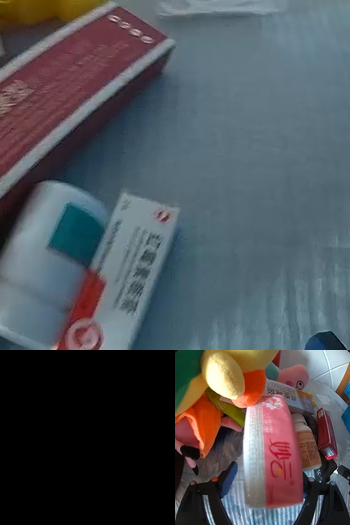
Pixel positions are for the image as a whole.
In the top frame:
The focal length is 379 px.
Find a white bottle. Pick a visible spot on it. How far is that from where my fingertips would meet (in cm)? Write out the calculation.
Where the fingertips would meet: at (152, 328), depth: about 12.9 cm
White bottle: at (40, 266), depth: about 12.7 cm
Forward = object depth - fingertip depth = 12.7 - 12.9 = -0.2 cm
Right of the fingertips: about -3.9 cm
Down from the fingertips: about -2.2 cm
Distance = sqrt(forward^2 + right^2 + down^2) = sqrt((-0.2)^2 + (-3.9)^2 + (-2.2)^2) = 4.5 cm
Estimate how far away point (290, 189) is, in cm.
16.2
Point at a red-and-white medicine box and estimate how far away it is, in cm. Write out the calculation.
Location: (119, 289)
Edges: (88, 275), (150, 299)
Size in the image = sqrt((150 - 88)^2 + (299 - 275)^2) = 66 px
True size: about 2.4 cm
Distance from the camera = focal length * true size / size in the image = 379 * 2.4 / 66 = 13.8 cm
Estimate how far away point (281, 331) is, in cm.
14.0
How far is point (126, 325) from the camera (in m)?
0.129
